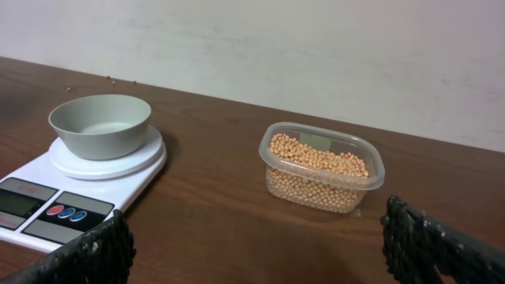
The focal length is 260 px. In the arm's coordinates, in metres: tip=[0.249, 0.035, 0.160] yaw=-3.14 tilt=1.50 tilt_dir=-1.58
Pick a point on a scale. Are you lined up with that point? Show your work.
Scale: pixel (47, 207)
Where the gripper would land if lowered vertically: below the picture
Offset right in the picture: about -0.206 m
Offset up in the picture: about 0.139 m
Picture right, in the arm's axes = (cos(yaw), sin(yaw)) = (cos(-3.14), sin(-3.14)) = (-1.000, -0.002)
Picture up, in the arm's axes = (-sin(yaw), cos(yaw)) = (0.002, -1.000)
Move = offset right * picture right + offset up * picture up = -0.206 * (-1.000, -0.002) + 0.139 * (0.002, -1.000) = (0.206, -0.139) m
Target = tip + move = (0.249, 0.035) + (0.206, -0.139) = (0.455, -0.104) m
Length of the move = sqrt(0.206^2 + (-0.139)^2) = 0.249 m
Lined up (within 0.02 m)? 0.249 >= 0.02, so no
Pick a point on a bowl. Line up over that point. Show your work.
Bowl: pixel (100, 122)
Where the gripper would land if lowered vertically: below the picture
Offset right in the picture: about -0.216 m
Offset up in the picture: about 0.281 m
Picture right, in the arm's axes = (cos(yaw), sin(yaw)) = (cos(-3.14), sin(-3.14)) = (-1.000, -0.002)
Picture up, in the arm's axes = (-sin(yaw), cos(yaw)) = (0.002, -1.000)
Move = offset right * picture right + offset up * picture up = -0.216 * (-1.000, -0.002) + 0.281 * (0.002, -1.000) = (0.217, -0.281) m
Target = tip + move = (0.249, 0.035) + (0.217, -0.281) = (0.466, -0.246) m
Length of the move = sqrt(0.217^2 + (-0.281)^2) = 0.355 m
Already lined up (within 0.02 m)? 0.355 >= 0.02, so no
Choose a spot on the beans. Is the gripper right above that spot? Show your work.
Beans: pixel (320, 161)
Where the gripper would land if lowered vertically: below the picture
Offset right in the picture: about 0.113 m
Offset up in the picture: about 0.242 m
Picture right, in the arm's axes = (cos(yaw), sin(yaw)) = (cos(-3.14), sin(-3.14)) = (-1.000, -0.002)
Picture up, in the arm's axes = (-sin(yaw), cos(yaw)) = (0.002, -1.000)
Move = offset right * picture right + offset up * picture up = 0.113 * (-1.000, -0.002) + 0.242 * (0.002, -1.000) = (-0.113, -0.242) m
Target = tip + move = (0.249, 0.035) + (-0.113, -0.242) = (0.136, -0.207) m
Length of the move = sqrt((-0.113)^2 + (-0.242)^2) = 0.267 m
Lined up (within 0.02 m)? 0.267 >= 0.02, so no
